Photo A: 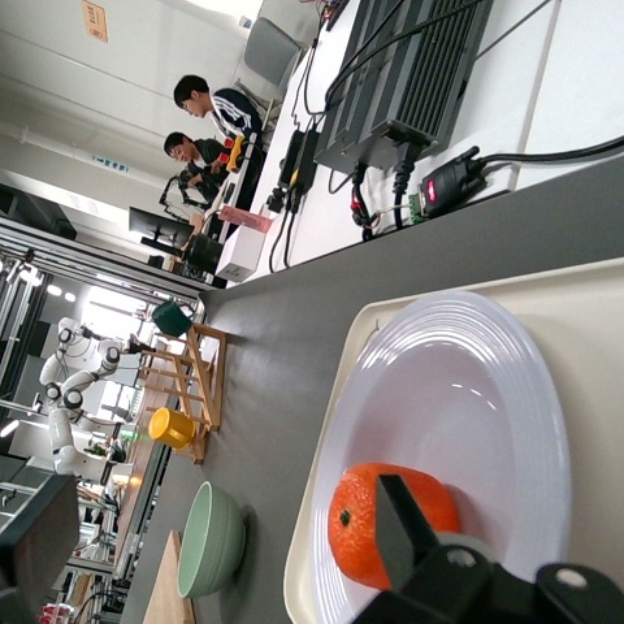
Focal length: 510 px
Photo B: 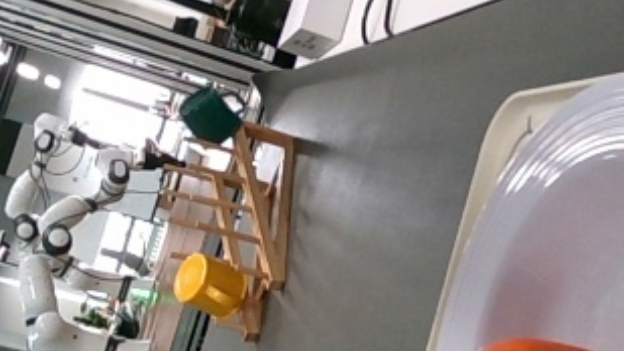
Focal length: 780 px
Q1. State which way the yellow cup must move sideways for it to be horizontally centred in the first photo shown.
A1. right

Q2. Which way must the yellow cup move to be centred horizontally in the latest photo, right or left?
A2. right

